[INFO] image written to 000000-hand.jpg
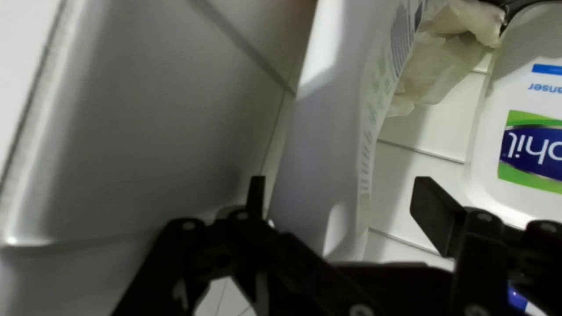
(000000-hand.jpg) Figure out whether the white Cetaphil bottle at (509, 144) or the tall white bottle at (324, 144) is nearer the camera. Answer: the tall white bottle
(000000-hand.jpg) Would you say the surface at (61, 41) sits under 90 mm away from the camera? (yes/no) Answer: yes
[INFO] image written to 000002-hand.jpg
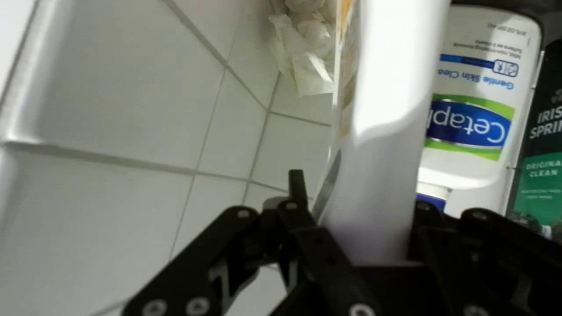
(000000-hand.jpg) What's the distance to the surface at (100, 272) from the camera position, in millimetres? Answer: ~89 mm
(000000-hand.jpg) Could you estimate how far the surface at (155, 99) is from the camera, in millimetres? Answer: ~89 mm
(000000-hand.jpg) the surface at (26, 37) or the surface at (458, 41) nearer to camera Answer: the surface at (26, 37)
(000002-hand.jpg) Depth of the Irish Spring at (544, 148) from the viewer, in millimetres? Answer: ~231 mm
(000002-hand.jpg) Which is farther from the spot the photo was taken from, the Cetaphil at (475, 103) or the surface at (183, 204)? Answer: the Cetaphil at (475, 103)
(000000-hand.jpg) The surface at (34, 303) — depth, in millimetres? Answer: ~74 mm
